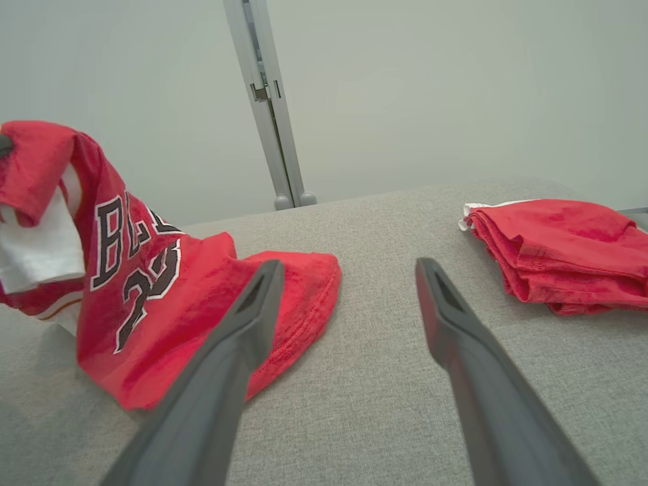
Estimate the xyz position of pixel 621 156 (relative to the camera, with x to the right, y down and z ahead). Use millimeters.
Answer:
(756, -221, 795)

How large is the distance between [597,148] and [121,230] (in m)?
1.012

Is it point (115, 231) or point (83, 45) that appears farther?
point (83, 45)

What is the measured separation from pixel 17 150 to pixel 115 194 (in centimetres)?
6.1

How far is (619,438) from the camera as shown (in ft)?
0.623

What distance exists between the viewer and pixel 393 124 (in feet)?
2.490

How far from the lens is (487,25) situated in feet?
2.126

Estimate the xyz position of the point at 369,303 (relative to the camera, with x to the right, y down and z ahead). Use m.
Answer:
(0.042, 0.055, 0.303)

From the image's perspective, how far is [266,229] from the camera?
0.455m

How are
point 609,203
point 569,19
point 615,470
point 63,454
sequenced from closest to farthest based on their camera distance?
point 615,470
point 63,454
point 569,19
point 609,203

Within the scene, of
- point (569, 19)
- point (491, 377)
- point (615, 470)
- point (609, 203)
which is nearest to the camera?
point (491, 377)

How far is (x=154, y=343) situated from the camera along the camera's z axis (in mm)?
242

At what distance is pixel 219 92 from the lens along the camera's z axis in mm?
719

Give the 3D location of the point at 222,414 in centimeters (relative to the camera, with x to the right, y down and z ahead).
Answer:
(-2.0, 3.3, 6.5)

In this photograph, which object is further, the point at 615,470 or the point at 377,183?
the point at 377,183

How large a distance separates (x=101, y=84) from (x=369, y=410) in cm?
82.2

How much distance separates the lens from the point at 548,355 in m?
0.238

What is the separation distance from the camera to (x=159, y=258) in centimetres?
29.2

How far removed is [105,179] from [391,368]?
0.248 metres

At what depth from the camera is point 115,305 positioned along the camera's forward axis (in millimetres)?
261

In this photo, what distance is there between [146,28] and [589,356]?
0.852m

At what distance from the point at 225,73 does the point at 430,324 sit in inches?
29.87

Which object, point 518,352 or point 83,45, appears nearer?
point 518,352
